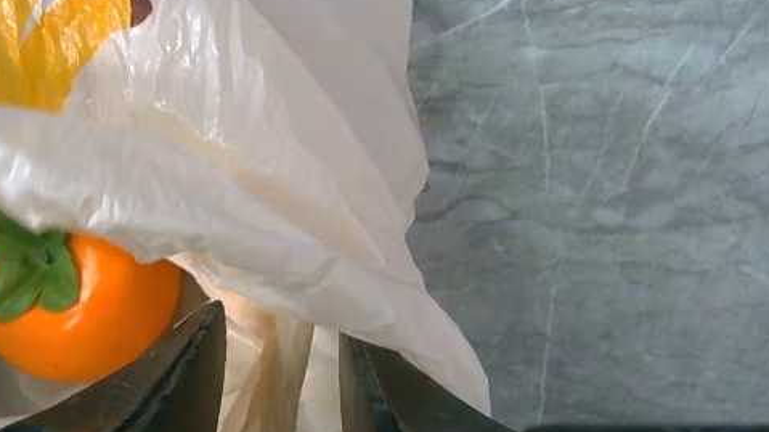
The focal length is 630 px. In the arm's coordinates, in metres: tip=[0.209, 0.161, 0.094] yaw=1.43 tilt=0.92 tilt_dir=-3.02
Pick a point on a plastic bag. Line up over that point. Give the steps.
Plastic bag: at (215, 52)
Spot straight below the gripper: (291, 317)
Offset right in the image ≈ -0.011 m
Offset up in the image ≈ 0.061 m
Image right, in the arm's axes = (cos(yaw), sin(yaw)) = (cos(1.43), sin(1.43)) = (0.140, 0.990)
Image up, in the arm's axes = (-sin(yaw), cos(yaw)) = (-0.990, 0.140)
Move = offset right × image right + offset up × image up = -0.011 × (0.140, 0.990) + 0.061 × (-0.990, 0.140) = (-0.062, -0.002) m
Goal = tip + move = (0.209, 0.161) + (-0.062, -0.002) = (0.147, 0.159) m
Length of the move = √((-0.062)² + (-0.002)²) = 0.062 m
Lined up to begin with (within 0.02 m)? 0.062 ≥ 0.02, so no
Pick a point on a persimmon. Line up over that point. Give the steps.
Persimmon: at (66, 305)
Spot straight below the gripper: (291, 317)
Offset right in the image ≈ -0.083 m
Offset up in the image ≈ -0.002 m
Image right, in the arm's axes = (cos(yaw), sin(yaw)) = (cos(1.43), sin(1.43)) = (0.140, 0.990)
Image up, in the arm's axes = (-sin(yaw), cos(yaw)) = (-0.990, 0.140)
Move = offset right × image right + offset up × image up = -0.083 × (0.140, 0.990) + (-0.002) × (-0.990, 0.140) = (-0.010, -0.082) m
Goal = tip + move = (0.209, 0.161) + (-0.010, -0.082) = (0.199, 0.079) m
Length of the move = √((-0.010)² + (-0.082)²) = 0.083 m
Lined up to begin with (within 0.02 m)? 0.083 ≥ 0.02, so no
